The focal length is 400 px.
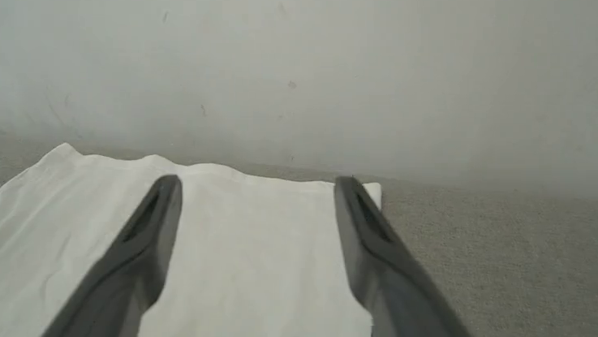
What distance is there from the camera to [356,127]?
508mm

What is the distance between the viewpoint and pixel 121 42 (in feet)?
1.638

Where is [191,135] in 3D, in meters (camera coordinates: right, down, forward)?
(-0.156, -0.048, 0.572)

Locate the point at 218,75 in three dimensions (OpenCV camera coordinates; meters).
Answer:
(-0.103, -0.118, 0.501)

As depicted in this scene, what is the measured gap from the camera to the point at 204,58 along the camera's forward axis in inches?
19.25

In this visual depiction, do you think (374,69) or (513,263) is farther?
(374,69)

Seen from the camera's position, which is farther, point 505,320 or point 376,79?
point 376,79

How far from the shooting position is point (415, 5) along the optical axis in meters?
0.403

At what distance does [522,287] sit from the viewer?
0.983ft

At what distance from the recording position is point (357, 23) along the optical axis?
0.426m

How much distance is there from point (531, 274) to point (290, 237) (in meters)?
0.176

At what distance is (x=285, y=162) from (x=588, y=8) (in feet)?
1.207

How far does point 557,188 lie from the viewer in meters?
0.502

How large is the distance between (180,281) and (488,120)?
37.1 cm

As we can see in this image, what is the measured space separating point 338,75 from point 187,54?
19.2 centimetres

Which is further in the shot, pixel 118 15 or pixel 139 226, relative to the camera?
pixel 118 15

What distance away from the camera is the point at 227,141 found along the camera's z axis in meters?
0.564

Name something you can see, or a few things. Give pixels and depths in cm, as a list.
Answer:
- white cloth (236, 300): 27.6 cm
